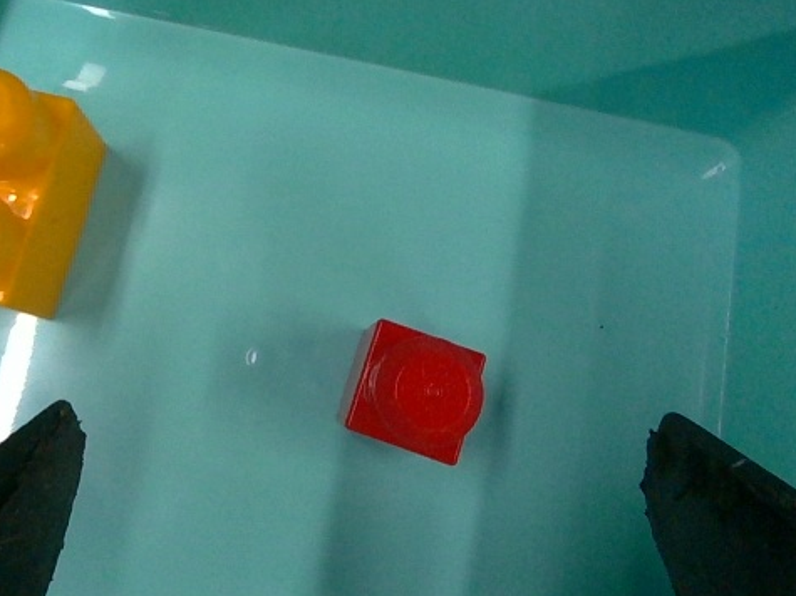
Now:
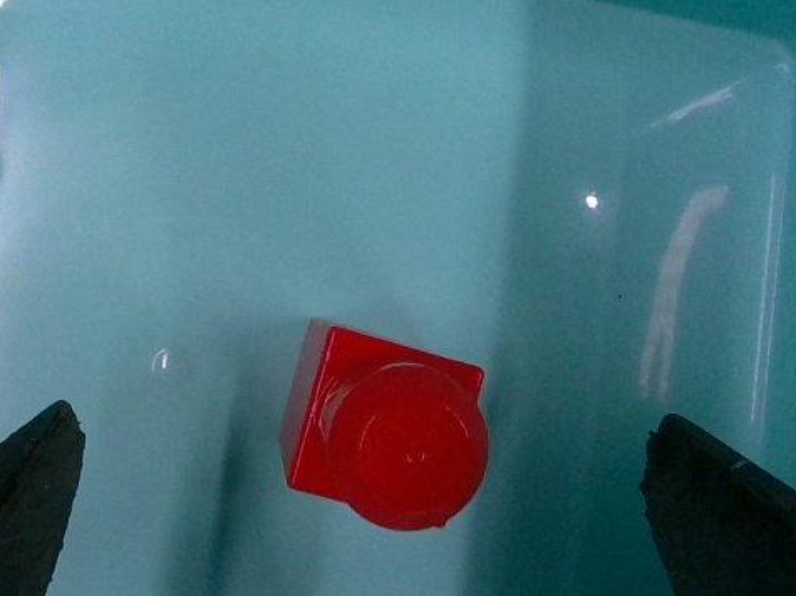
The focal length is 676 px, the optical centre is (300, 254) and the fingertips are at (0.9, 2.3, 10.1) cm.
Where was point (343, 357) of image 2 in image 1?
[386, 339]
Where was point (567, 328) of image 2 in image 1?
[561, 349]
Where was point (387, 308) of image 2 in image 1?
[420, 320]
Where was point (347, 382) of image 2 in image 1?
[389, 350]
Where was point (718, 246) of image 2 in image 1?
[681, 294]
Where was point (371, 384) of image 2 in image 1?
[404, 346]
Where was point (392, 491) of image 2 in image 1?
[416, 413]
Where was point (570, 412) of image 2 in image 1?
[563, 413]
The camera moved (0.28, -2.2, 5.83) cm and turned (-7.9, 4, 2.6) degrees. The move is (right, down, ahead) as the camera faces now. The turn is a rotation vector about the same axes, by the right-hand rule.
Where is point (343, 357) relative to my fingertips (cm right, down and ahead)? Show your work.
Same point in image 1: (386, 339)
Lens distortion: small
With the camera's turn undone = (386, 339) rotated by (7.9, -4, -2.6) degrees = (339, 242)
Parallax in y = 242 - 357 = -115 px
Pixels from centre = 242 - 254 = -12 px
Depth = (focal length * move down - pixels from centre * move ahead) / parallax = (676 * (-2.2) - (-12) * 5.83) / (-115) = (-1487.2 - (-69.96)) / (-115) = -1417.24 / (-115) = 12.3 cm
Right of the camera = (x - centre x) * depth / focal length = (343 - 300) * 12.3 / 676 = 0.8 cm
Down from the camera = (y - centre y) * depth / focal length = (357 - 254) * 12.3 / 676 = 1.9 cm
Offset = (right, down, depth) - fingertips = (0.8, 1.9, 12.3) - (0.9, 2.3, 10.1) = (-0.1, -0.4, 2.2) cm
Between the fingers? no
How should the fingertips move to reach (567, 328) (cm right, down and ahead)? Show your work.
Same point in image 1: (561, 349)
Lens distortion: small
With the camera's turn undone = (561, 349) rotated by (7.9, -4, -2.6) degrees = (508, 244)
Parallax in y = 244 - 328 = -84 px
Pixels from centre = 244 - 254 = -10 px
Depth = (focal length * move down - pixels from centre * move ahead) / parallax = (676 * (-2.2) - (-10) * 5.83) / (-84) = (-1487.2 - (-58.3)) / (-84) = -1428.9 / (-84) = 17.0 cm
Right of the camera = (x - centre x) * depth / focal length = (567 - 300) * 17.0 / 676 = 6.7 cm
Down from the camera = (y - centre y) * depth / focal length = (328 - 254) * 17.0 / 676 = 1.9 cm
Offset = (right, down, depth) - fingertips = (6.7, 1.9, 17.0) - (0.9, 2.3, 10.1) = (5.8, -0.4, 6.9) cm
Between the fingers? no
